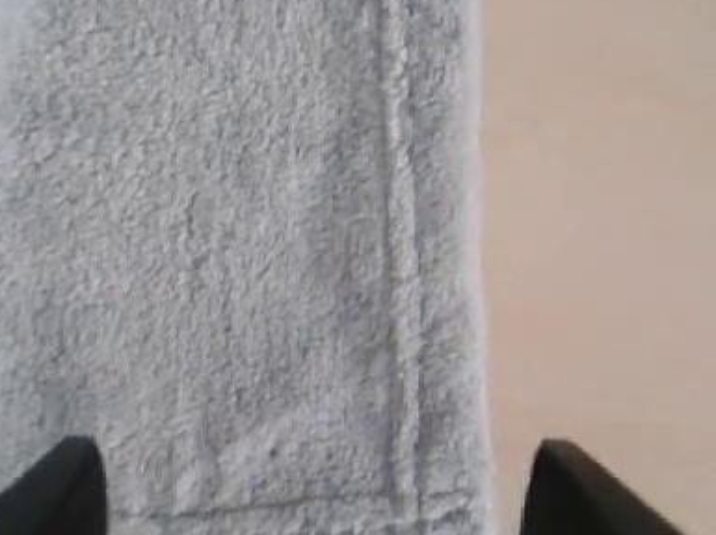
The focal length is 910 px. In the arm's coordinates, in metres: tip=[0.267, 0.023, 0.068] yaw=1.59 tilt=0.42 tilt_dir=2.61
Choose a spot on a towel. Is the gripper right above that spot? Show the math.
Towel: pixel (103, 136)
Going straight down, the gripper lands at: (237, 408)
Offset right in the picture: about -0.028 m
Offset up in the picture: about 0.056 m
Picture right, in the arm's axes = (cos(yaw), sin(yaw)) = (cos(1.59), sin(1.59)) = (-0.019, 1.000)
Picture up, in the arm's axes = (-sin(yaw), cos(yaw)) = (-1.000, -0.019)
Move = offset right * picture right + offset up * picture up = -0.028 * (-0.019, 1.000) + 0.056 * (-1.000, -0.019) = (-0.055, -0.029) m
New position = tip + move = (0.267, 0.023) + (-0.055, -0.029) = (0.212, -0.006) m
Length of the move = sqrt((-0.055)^2 + (-0.029)^2) = 0.062 m
Lined up (within 0.02 m)? 0.062 >= 0.02, so no
